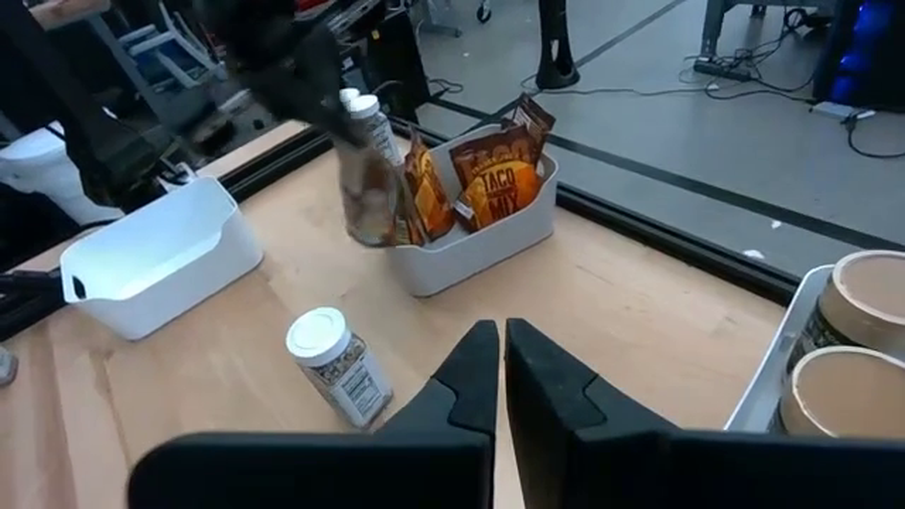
the white-capped jar @ (334, 358) aperture needed (mm) ... 47
the white tray @ (755, 410) distance to camera (mm) ... 257
deeper of the white-capped jar @ (334, 358) and the packet @ (434, 214) ... packet
